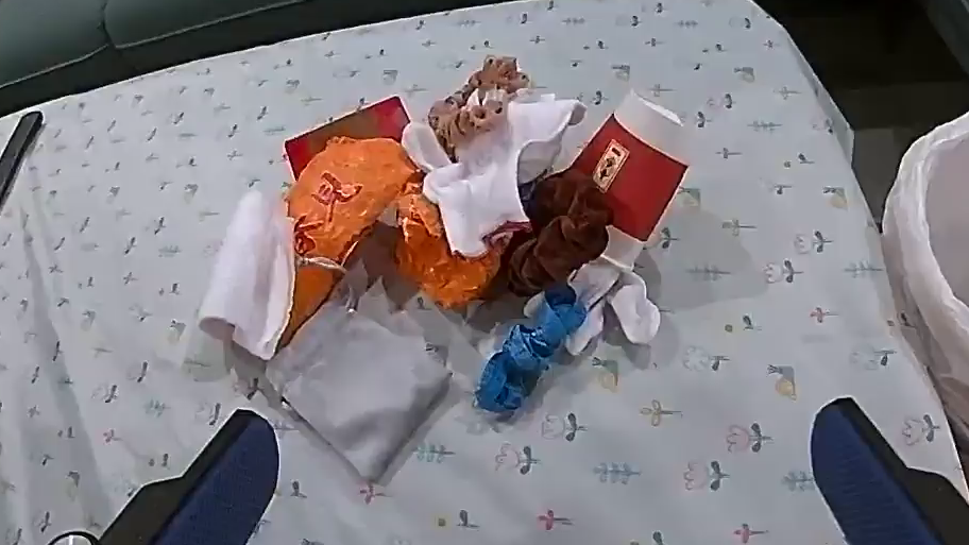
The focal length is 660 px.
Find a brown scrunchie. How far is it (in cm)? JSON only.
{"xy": [568, 215], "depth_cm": 34.4}
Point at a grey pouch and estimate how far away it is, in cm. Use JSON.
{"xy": [356, 378], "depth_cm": 34.9}
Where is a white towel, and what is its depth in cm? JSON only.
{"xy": [250, 291], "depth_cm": 36.1}
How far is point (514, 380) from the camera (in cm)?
34.1
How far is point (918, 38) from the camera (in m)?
1.147
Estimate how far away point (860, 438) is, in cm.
9.4
